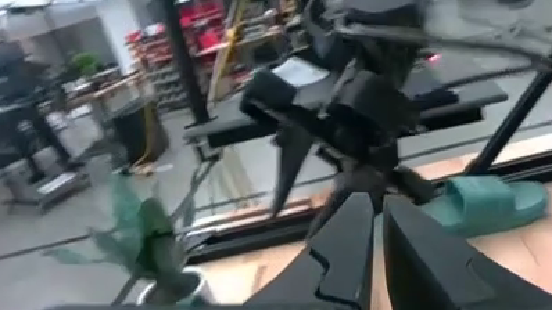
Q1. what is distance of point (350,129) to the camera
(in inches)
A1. 14.5 in

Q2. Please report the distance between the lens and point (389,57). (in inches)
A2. 14.9 in

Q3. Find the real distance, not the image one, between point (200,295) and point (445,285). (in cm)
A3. 60.3 cm

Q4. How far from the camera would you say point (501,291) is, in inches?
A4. 2.3 in

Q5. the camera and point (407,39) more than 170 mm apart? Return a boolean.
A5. True

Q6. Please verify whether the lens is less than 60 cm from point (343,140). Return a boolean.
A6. True

